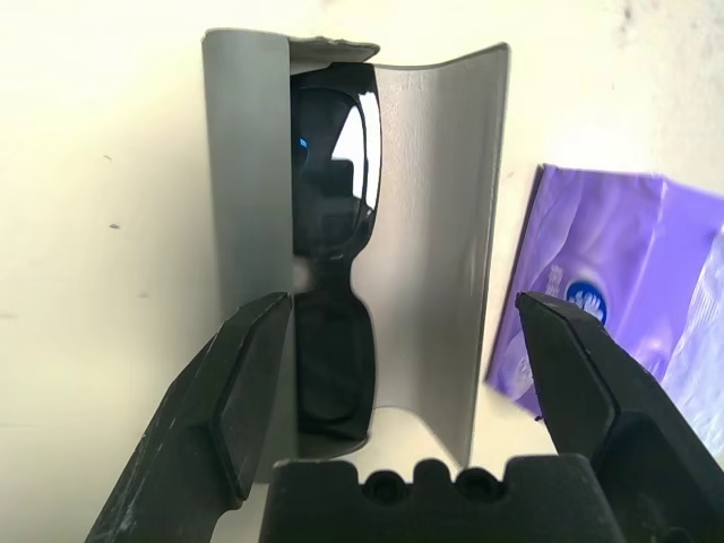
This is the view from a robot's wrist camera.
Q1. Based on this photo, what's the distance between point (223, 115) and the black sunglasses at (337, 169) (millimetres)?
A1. 39

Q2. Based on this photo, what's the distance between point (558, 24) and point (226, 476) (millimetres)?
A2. 231

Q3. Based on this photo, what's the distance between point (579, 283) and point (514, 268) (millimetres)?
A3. 39

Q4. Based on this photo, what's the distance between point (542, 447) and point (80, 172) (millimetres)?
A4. 291

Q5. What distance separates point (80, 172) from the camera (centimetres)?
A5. 13.4

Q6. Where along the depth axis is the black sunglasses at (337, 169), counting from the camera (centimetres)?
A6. 14.9

